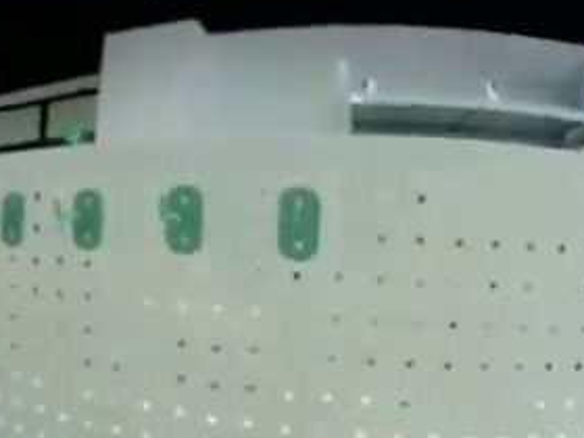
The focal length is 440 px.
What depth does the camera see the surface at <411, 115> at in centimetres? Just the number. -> 233.2
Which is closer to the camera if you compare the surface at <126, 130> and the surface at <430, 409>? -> surface at <430, 409>
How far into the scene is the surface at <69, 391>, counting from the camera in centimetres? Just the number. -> 29.7
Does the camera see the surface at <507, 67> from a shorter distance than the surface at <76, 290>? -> no
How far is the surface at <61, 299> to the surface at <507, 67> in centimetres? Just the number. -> 308.0
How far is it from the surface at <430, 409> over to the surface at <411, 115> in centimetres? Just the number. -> 225.4
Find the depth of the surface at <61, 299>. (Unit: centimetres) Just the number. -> 30.2
